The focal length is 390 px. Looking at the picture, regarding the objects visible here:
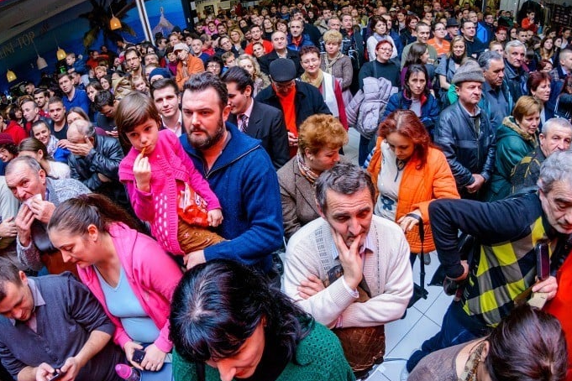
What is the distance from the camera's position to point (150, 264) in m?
1.77

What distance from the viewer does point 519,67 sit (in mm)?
4268

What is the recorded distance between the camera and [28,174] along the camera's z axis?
2285mm

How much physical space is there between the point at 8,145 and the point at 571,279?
4305 mm

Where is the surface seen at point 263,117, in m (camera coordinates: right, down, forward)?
(-0.16, -0.53, 2.85)

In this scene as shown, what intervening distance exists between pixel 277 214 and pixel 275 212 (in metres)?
0.02

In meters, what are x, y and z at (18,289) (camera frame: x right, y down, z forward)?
(-1.11, 0.41, 1.70)

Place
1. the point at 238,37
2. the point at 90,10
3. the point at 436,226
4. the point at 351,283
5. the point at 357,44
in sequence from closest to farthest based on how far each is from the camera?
the point at 351,283 → the point at 436,226 → the point at 357,44 → the point at 238,37 → the point at 90,10

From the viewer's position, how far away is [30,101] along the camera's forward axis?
5377 millimetres

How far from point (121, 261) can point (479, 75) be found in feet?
8.32

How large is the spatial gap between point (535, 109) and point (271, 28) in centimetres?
743

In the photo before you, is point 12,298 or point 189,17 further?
point 189,17

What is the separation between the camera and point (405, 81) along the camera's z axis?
3399 mm

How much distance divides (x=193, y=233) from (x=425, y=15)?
33.1 feet

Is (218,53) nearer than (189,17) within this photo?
Yes

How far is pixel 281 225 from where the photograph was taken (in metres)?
1.87

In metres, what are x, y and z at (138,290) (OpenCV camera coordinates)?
(-0.66, 0.45, 1.81)

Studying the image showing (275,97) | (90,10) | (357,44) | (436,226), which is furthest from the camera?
(90,10)

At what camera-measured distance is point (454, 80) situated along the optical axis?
9.19 ft

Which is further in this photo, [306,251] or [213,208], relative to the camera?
[213,208]

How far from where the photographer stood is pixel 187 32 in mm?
8591

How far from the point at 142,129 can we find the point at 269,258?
959mm

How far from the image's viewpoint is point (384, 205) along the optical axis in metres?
2.44
